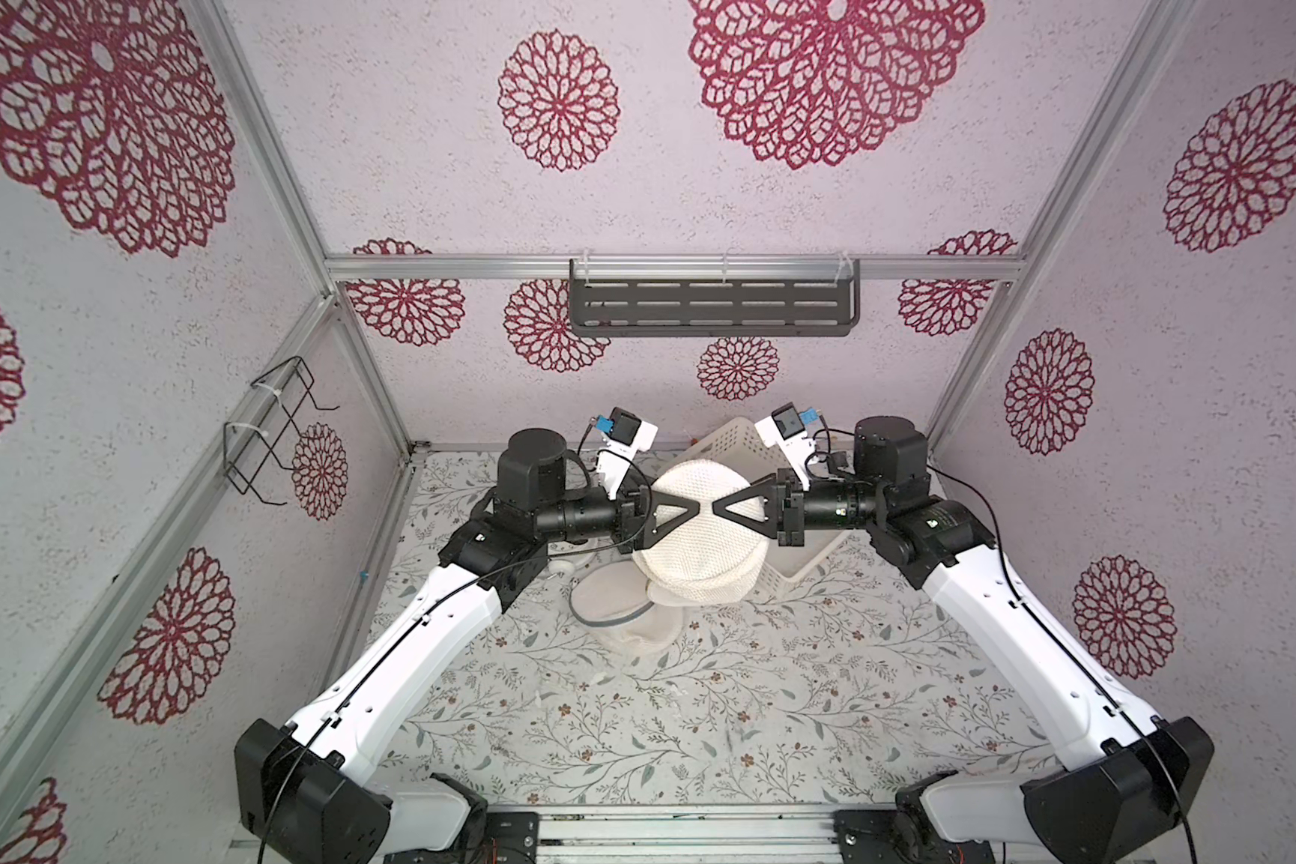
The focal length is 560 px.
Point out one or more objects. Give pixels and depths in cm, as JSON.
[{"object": "aluminium base rail", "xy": [753, 849], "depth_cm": 75.6}]
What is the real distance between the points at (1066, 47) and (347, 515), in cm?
132.6
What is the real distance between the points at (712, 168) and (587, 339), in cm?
37.4
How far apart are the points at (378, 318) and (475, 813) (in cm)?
85.1
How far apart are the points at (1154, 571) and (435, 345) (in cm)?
120.7
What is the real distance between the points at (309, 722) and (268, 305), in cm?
69.3
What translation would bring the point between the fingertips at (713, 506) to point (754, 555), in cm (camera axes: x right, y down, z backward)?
4.8, 5.7, 0.0
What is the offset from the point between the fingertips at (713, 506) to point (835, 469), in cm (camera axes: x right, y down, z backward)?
12.4, -4.1, 5.6
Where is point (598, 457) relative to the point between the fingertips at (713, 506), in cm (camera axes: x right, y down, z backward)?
-13.1, -5.4, 6.1
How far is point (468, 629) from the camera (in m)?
0.495
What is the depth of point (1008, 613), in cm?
47.0
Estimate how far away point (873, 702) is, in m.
0.880
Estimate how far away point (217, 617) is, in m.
0.743
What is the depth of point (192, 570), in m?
0.697
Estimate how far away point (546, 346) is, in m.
1.102
